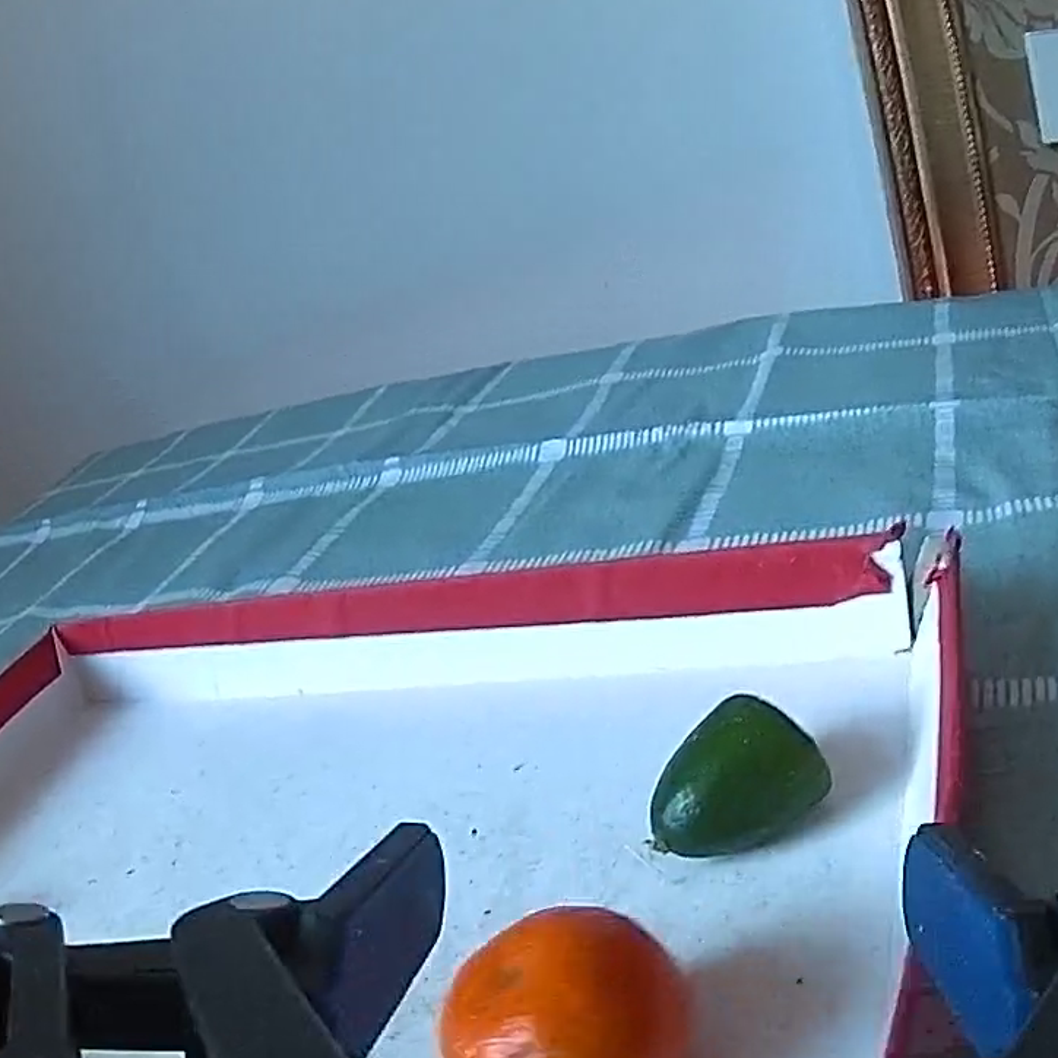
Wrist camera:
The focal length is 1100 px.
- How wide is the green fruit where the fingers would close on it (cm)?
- 3.9 cm
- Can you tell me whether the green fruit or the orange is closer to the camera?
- the orange
